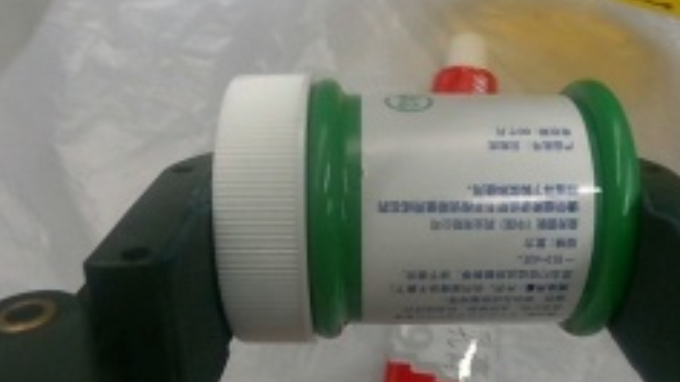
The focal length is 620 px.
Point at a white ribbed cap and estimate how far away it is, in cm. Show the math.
Pixel: (259, 294)
Edge pixels: (213, 209), (305, 207)
Size in the image = sqrt((305 - 213)^2 + (209 - 207)^2) = 92 px
True size: about 1.3 cm
Depth = focal length * true size / size in the image = 620 * 1.3 / 92 = 8.8 cm
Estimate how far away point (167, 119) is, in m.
0.201
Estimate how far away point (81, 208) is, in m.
0.185
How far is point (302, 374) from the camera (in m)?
0.168
